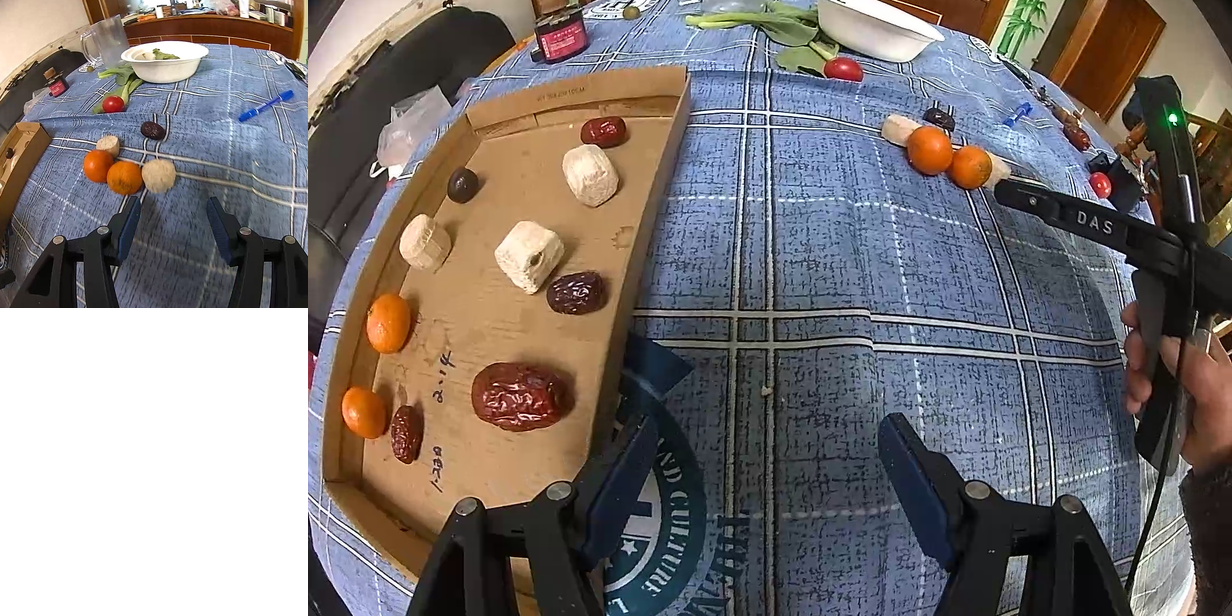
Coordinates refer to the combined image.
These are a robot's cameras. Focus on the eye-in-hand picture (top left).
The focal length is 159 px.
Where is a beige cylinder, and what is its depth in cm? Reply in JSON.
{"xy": [108, 144], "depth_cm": 16.4}
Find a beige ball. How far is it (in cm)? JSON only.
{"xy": [159, 176], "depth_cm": 12.9}
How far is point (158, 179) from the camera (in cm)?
12.9
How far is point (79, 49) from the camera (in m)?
1.051
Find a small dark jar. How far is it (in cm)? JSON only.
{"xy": [56, 84], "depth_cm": 32.5}
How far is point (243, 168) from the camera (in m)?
0.137
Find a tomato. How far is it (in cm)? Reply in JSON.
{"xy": [113, 103], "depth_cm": 20.4}
